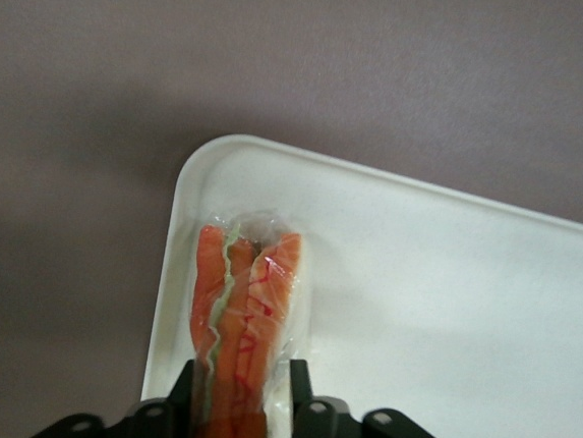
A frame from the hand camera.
The distance from the camera to the point at x=421, y=201 comes out to 210mm.
The distance from the camera to the point at x=430, y=45 comes out to 193mm.
The distance from the camera to the point at x=74, y=298 comes out to 234mm.
The distance from the camera to the point at x=305, y=295 comes out to 223mm.
The distance from the camera to the point at x=39, y=105 comes out to 207mm.
The distance from the camera to the point at x=401, y=382 comes out to 237mm.
The depth at the point at x=394, y=21 is 191mm.
